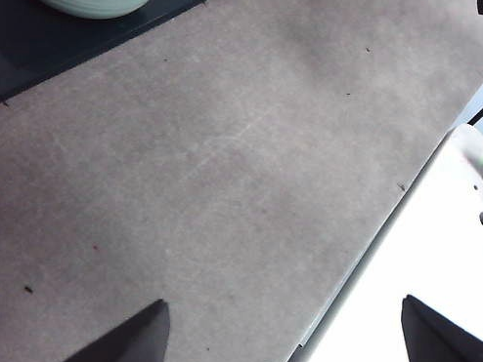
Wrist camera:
Distance of the dark tray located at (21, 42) from the gripper fingertips? Reply in plain English.
I estimate 0.290 m.

Moving forward 0.085 m along where it's aimed, does the hand stay short of the bowl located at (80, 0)?
Yes

wrist camera vertical offset from the tool axis to the bowl
Reply in plain English.
Around 0.093 m up, I think.

Should the TCP slide left or right to align with the bowl? Reply in plain English.
Left, no doubt.

